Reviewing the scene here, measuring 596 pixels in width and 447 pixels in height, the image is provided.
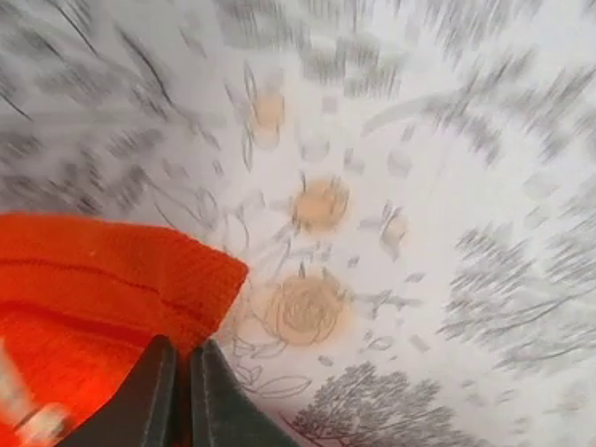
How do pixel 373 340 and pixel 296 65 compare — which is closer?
pixel 296 65

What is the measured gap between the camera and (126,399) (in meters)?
0.102

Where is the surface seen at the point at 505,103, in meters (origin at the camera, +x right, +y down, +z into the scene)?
(0.070, -0.041, 0.256)

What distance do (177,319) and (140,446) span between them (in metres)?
0.072

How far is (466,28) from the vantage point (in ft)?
0.809

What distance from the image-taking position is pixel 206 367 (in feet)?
0.391

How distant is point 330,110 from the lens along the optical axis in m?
0.240

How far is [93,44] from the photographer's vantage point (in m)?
0.215

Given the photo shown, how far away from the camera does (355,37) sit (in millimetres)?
237

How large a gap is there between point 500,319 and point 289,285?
3.33 inches

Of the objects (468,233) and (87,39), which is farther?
(468,233)

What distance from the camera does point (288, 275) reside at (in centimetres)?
24.9

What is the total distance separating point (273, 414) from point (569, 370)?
12.0 cm

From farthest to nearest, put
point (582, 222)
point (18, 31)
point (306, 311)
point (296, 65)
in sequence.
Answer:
point (582, 222)
point (306, 311)
point (296, 65)
point (18, 31)

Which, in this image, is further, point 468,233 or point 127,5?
point 468,233

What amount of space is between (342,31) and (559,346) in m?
0.150

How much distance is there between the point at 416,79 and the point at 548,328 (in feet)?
0.367

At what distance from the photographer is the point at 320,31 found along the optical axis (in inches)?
9.19

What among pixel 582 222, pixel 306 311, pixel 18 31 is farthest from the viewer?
pixel 582 222

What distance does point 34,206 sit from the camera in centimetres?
22.1

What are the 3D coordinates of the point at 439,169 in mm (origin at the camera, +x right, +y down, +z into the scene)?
(48, -19, 255)

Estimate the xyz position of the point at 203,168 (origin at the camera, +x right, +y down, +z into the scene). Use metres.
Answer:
(-0.033, -0.019, 0.233)
